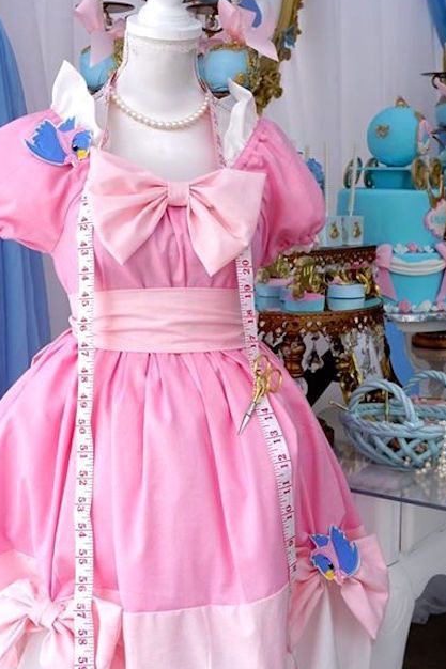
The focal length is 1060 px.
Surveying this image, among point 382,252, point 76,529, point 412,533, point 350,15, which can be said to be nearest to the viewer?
point 76,529

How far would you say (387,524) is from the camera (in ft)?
4.22

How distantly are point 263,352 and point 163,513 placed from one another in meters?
0.21

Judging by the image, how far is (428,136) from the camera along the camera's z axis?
6.42ft

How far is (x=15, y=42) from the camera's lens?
4.90 ft

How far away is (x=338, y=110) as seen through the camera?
2.26 meters

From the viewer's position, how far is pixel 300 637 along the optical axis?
1.03 m

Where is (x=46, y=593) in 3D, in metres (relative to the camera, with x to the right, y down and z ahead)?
(-0.16, 0.23, 0.94)

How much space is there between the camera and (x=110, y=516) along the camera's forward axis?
3.05 ft

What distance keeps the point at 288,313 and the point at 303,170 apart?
0.50 m

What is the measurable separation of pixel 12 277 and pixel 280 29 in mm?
955

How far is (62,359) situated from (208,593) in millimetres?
256

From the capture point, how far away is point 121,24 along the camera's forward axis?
1.40 m

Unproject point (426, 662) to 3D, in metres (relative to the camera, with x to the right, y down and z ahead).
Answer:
(0.41, 0.66, 2.15)

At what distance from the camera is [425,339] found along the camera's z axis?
2.26 m

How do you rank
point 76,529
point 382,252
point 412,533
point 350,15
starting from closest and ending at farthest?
point 76,529 → point 412,533 → point 382,252 → point 350,15

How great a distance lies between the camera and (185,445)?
934 mm

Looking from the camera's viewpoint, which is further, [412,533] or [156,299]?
[412,533]

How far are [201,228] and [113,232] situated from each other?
0.08 metres

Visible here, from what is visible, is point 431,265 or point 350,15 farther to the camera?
point 350,15

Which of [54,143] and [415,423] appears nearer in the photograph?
[54,143]

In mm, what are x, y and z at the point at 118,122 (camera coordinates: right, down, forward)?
(-101, -205, 1016)

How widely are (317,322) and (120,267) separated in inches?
24.4
